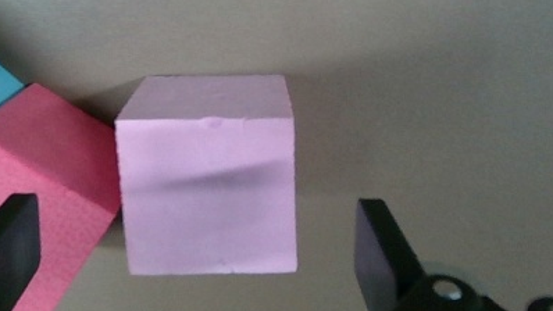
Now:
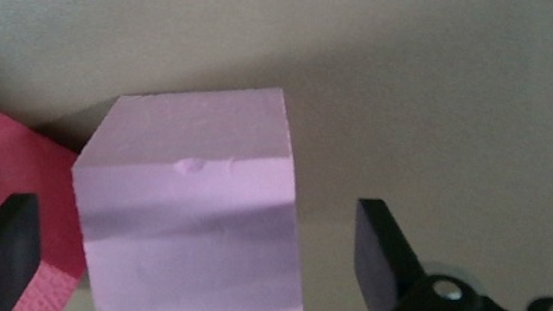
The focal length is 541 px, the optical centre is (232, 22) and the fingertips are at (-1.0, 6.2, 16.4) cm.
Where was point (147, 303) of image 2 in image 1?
[169, 238]
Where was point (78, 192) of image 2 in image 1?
[119, 140]
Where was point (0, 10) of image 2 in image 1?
out of view
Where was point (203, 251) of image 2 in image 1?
[218, 195]
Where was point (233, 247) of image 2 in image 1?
[242, 192]
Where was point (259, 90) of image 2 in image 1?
[264, 76]
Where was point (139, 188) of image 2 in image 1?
[169, 138]
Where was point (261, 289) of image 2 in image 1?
[263, 229]
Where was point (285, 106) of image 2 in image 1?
[286, 86]
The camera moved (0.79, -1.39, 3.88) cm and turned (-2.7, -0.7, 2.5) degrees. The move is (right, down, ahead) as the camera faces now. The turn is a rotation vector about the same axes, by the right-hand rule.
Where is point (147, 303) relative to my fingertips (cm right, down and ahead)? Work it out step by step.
In image 1: (169, 238)
Lens distortion: small
Corrected for the turn = (169, 238) rotated by (2.7, 0.7, -2.5) degrees = (185, 211)
Disparity in y = 211 − 303 = -92 px
Pixels from centre = 211 − 22 = 189 px
Depth = (focal length × move down − pixels from centre × move ahead) / disparity = (541 × (-1.39) − 189 × 3.88) / (-92) = (-751.99 − 733.32) / (-92) = -1485.31 / (-92) = 16.1 cm
Right of the camera = (x − centre x) × depth / focal length = (147 − 232) × 16.1 / 541 = -2.5 cm
Down from the camera = (y − centre y) × depth / focal length = (303 − 22) × 16.1 / 541 = 8.4 cm
From the fingertips = (right, down, depth) − fingertips = (-2.5, 8.4, 16.1) − (-1.0, 6.2, 16.4) = (-1.5, 2.2, -0.3) cm
Would closing now pinch that exact spot? no
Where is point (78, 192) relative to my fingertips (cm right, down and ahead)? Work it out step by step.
In image 1: (119, 140)
Lens distortion: small
Corrected for the turn = (119, 140) rotated by (2.7, 0.7, -2.5) degrees = (132, 118)
Disparity in y = 118 − 192 = -74 px
Pixels from centre = 118 − 22 = 96 px
Depth = (focal length × move down − pixels from centre × move ahead) / disparity = (541 × (-1.39) − 96 × 3.88) / (-74) = (-751.99 − 372.48) / (-74) = -1124.47 / (-74) = 15.2 cm
Right of the camera = (x − centre x) × depth / focal length = (78 − 232) × 15.2 / 541 = -4.3 cm
Down from the camera = (y − centre y) × depth / focal length = (192 − 22) × 15.2 / 541 = 4.8 cm
From the fingertips = (right, down, depth) − fingertips = (-4.3, 4.8, 15.2) − (-1.0, 6.2, 16.4) = (-3.3, -1.4, -1.2) cm
Would closing now pinch that exact spot? maybe
